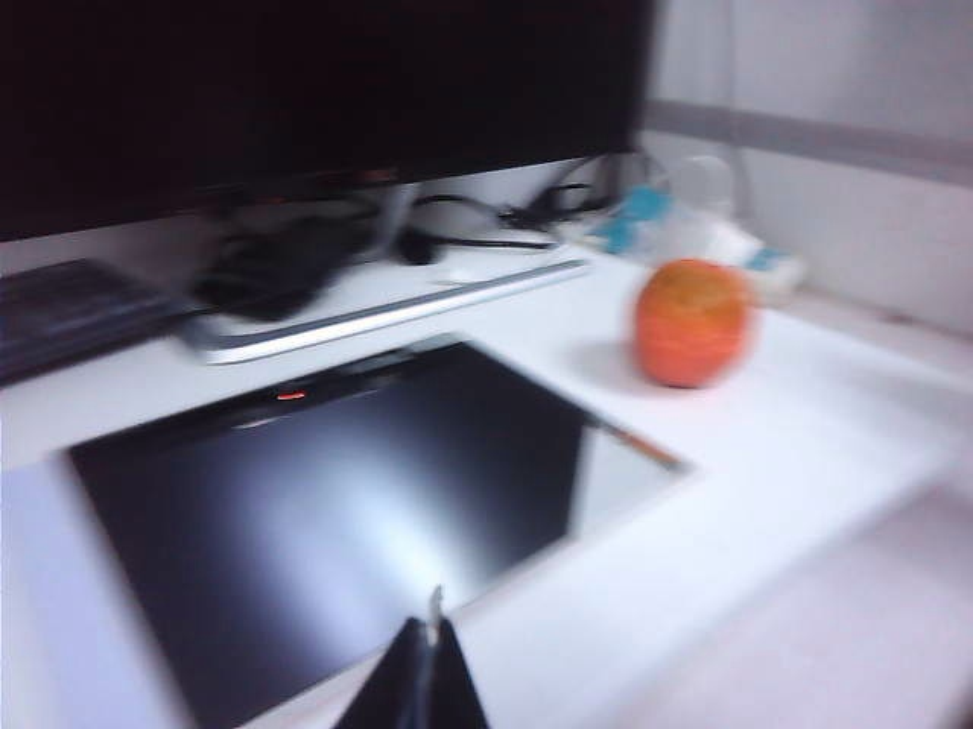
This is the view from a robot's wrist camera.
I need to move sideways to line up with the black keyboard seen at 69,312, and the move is 10.0 inches left.
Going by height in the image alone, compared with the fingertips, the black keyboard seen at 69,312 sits higher.
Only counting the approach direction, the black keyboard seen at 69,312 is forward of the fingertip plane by 12.4 inches.
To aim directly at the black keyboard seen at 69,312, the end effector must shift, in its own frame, down.
